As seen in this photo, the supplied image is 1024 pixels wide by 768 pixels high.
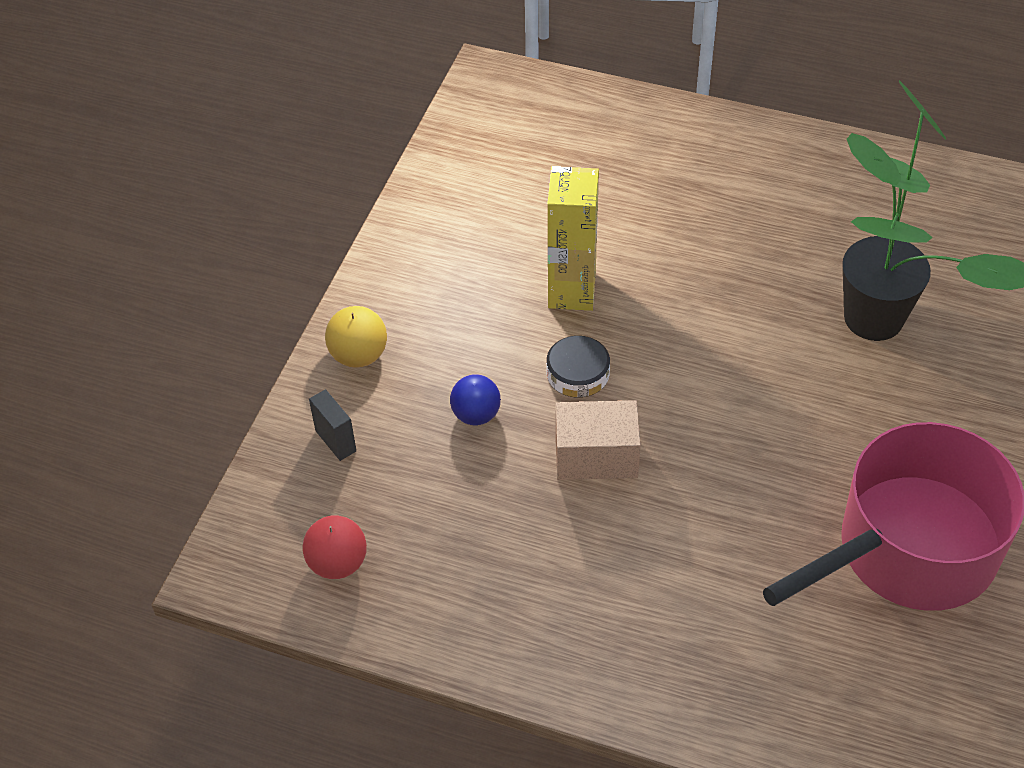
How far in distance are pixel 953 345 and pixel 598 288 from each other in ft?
1.615

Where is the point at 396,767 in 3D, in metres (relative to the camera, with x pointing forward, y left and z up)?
(2.677, 0.199, -0.662)

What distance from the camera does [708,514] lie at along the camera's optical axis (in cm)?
195.5

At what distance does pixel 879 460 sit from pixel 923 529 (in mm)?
102

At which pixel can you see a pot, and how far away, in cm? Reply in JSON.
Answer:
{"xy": [925, 515], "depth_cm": 194.2}

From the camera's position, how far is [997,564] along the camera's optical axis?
5.992 ft

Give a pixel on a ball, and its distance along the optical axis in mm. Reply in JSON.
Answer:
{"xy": [475, 399], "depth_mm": 1998}

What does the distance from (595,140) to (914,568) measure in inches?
34.99

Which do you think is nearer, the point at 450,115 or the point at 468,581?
the point at 468,581

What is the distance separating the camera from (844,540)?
1908 mm

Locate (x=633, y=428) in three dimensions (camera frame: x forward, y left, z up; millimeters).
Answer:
(1949, -153, -56)

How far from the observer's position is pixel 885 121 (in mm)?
3633

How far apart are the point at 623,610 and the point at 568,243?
50.0 centimetres

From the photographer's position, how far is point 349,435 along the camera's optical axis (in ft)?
6.532

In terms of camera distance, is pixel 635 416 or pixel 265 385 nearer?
pixel 635 416

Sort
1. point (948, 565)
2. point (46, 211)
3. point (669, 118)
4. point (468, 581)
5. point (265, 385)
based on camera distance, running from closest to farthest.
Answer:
point (948, 565), point (468, 581), point (669, 118), point (265, 385), point (46, 211)

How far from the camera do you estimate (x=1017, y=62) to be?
12.298 feet

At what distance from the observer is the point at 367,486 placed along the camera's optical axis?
1.992m

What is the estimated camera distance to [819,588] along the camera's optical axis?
1.886 meters
